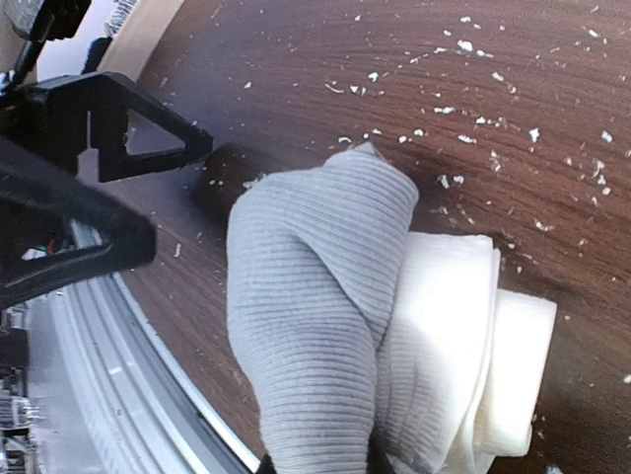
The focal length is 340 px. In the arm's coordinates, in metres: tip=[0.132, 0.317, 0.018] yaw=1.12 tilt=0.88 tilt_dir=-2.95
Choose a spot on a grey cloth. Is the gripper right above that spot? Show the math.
Grey cloth: pixel (316, 236)
Spot straight below the gripper: (347, 406)
Offset right in the picture ≈ 0.019 m, ignoring height (the point only appears left of the landing spot because of the viewpoint)
Offset up in the picture ≈ 0.047 m
Picture right, in the arm's axes = (cos(yaw), sin(yaw)) = (cos(1.12), sin(1.12)) = (0.436, 0.900)
Picture up, in the arm's axes = (-sin(yaw), cos(yaw)) = (-0.900, 0.436)
Move = offset right × picture right + offset up × picture up = 0.019 × (0.436, 0.900) + 0.047 × (-0.900, 0.436) = (-0.034, 0.038) m
Target = tip + move = (0.132, 0.317) + (-0.034, 0.038) = (0.098, 0.355) m
Length of the move = √((-0.034)² + 0.038²) = 0.051 m
Lined up (within 0.02 m)? 0.051 ≥ 0.02, so no
